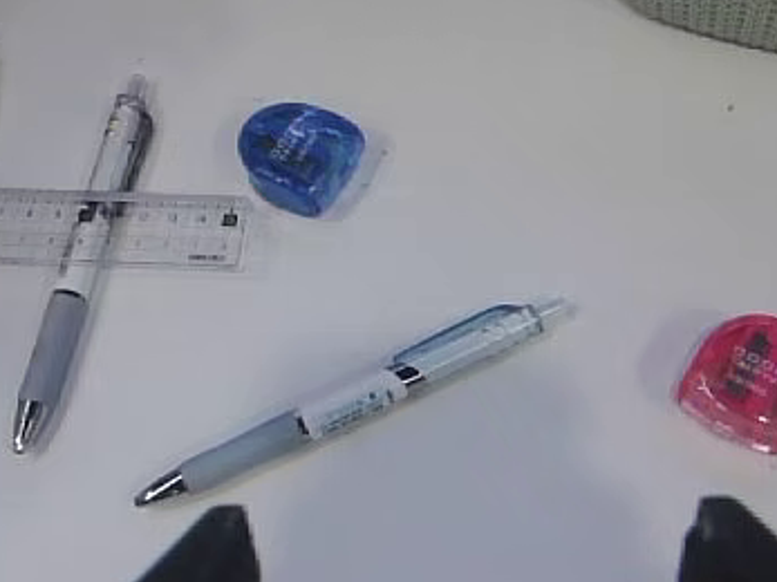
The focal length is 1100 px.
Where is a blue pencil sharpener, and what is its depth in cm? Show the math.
Pixel: (301, 153)
Edge pixels: (243, 128), (347, 180)
Size in the image = √((347 - 243)² + (180 - 128)²) = 116 px
Physical size ≈ 4.1 cm
Distance from the camera = focal length × physical size / size in the image = 1100 × 4.1 / 116 = 38.9 cm
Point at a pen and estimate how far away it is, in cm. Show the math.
Pixel: (495, 332)
Edge pixels: (158, 502), (555, 300)
Size in the image = √((555 - 158)² + (502 - 300)²) = 445 px
Physical size ≈ 14.3 cm
Distance from the camera = focal length × physical size / size in the image = 1100 × 14.3 / 445 = 35.3 cm
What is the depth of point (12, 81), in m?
0.425
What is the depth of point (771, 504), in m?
0.334
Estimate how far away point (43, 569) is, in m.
0.336
